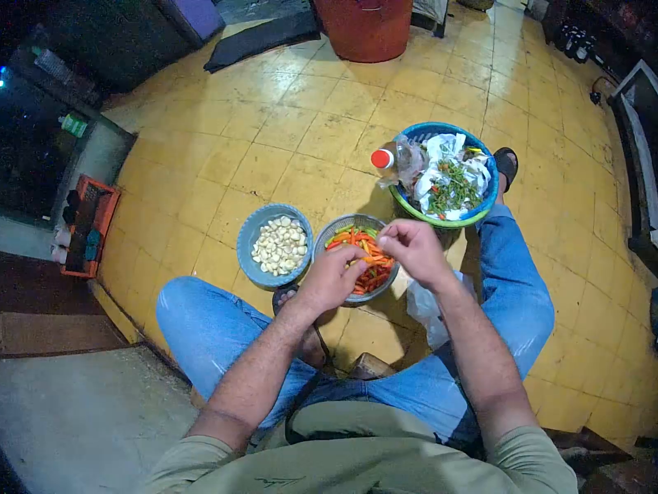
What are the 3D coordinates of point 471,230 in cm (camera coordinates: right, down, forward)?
(44.7, -5.6, 70.4)

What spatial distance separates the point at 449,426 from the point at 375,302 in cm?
44.3

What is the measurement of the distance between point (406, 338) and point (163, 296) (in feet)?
2.109

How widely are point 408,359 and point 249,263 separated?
1.849ft

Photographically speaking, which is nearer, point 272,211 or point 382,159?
point 382,159

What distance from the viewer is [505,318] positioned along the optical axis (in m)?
0.365

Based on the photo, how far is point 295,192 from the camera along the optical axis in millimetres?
854

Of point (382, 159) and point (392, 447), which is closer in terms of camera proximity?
point (392, 447)

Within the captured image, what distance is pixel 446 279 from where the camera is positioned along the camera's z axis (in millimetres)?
331

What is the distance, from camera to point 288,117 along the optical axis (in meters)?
0.928

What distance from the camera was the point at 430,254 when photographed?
0.335m

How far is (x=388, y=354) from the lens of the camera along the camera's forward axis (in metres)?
0.690

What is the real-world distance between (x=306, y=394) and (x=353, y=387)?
0.092 meters

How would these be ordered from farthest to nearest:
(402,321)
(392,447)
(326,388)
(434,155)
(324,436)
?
1. (402,321)
2. (434,155)
3. (326,388)
4. (324,436)
5. (392,447)

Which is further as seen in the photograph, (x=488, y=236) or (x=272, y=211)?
(x=272, y=211)

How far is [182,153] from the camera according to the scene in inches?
39.90

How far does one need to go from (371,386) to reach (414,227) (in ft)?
0.989

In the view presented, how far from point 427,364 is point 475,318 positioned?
0.567ft

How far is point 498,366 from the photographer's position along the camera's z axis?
11.00 inches

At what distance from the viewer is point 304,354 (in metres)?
0.583

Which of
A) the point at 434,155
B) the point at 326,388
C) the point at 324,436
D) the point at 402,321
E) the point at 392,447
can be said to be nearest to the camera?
the point at 392,447

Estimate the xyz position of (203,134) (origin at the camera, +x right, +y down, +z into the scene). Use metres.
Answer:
(-0.592, -0.533, 0.999)

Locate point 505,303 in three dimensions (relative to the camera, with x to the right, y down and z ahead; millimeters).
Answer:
(333, 103, 384)
